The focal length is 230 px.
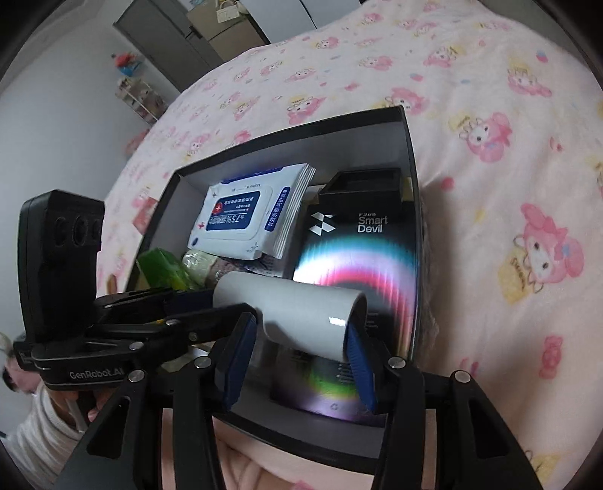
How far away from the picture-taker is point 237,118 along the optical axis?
46.2 centimetres

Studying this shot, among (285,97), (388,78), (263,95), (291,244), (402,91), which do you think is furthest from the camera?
(263,95)

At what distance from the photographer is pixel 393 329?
0.493 ft

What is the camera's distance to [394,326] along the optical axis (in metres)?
0.151

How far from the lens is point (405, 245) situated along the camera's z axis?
169mm

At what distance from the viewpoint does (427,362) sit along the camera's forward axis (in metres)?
0.145

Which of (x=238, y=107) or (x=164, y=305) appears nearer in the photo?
(x=164, y=305)

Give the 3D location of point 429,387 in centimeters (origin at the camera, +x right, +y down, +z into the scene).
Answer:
(4.7, 4.6, 6.4)

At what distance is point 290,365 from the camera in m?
0.171

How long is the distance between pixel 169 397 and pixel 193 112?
92.1 centimetres

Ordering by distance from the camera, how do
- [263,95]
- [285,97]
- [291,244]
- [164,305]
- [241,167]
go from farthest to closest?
[263,95] > [285,97] > [241,167] > [291,244] > [164,305]

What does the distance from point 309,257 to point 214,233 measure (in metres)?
0.114

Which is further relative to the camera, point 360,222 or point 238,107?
point 238,107

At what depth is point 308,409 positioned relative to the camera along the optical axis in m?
0.150

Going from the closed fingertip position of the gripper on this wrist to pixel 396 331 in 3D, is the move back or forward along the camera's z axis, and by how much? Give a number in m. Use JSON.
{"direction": "forward", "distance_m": 0.020}

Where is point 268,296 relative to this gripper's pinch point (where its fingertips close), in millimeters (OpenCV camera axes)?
(-18, -14, 1)

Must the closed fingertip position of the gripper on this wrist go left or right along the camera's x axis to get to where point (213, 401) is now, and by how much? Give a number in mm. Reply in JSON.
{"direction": "left", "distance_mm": 29}

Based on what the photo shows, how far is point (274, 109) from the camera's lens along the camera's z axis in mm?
402

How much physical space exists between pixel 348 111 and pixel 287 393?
0.378 m

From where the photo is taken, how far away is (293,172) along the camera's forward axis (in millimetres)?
207

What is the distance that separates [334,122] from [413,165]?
88 millimetres

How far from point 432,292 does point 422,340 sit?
0.131 ft

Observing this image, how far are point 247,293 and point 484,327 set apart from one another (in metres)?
0.174

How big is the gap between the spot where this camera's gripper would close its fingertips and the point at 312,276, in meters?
0.069

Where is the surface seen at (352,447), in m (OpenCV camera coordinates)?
(0.029, 0.101, 0.090)

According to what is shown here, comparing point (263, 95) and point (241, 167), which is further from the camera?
point (263, 95)

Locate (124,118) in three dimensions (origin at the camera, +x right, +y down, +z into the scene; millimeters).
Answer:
(-1868, -1497, 1621)
